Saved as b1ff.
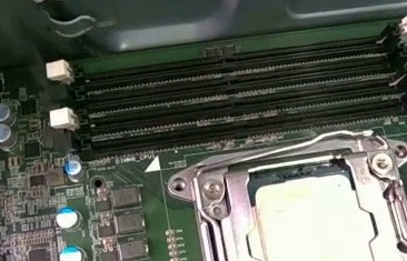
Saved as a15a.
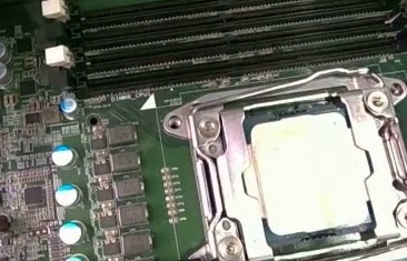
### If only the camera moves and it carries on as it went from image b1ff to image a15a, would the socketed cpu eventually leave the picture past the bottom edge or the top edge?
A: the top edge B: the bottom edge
A

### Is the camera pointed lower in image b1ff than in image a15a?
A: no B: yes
A

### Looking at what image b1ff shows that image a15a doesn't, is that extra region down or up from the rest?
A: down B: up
B

